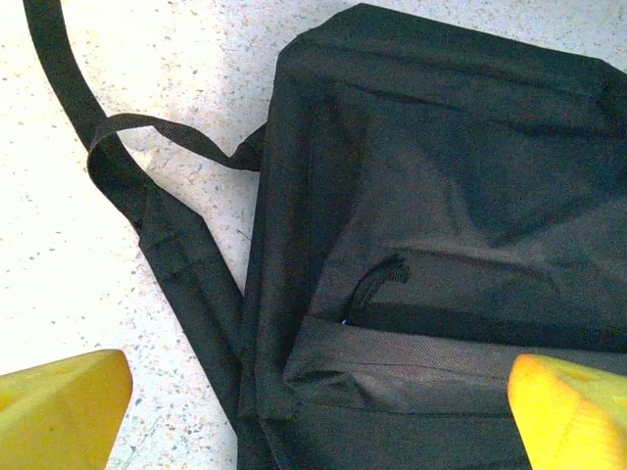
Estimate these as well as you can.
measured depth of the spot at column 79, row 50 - 281mm
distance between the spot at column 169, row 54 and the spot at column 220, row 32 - 45mm
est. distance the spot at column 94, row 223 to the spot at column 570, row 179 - 319mm
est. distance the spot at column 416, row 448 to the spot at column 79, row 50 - 360mm
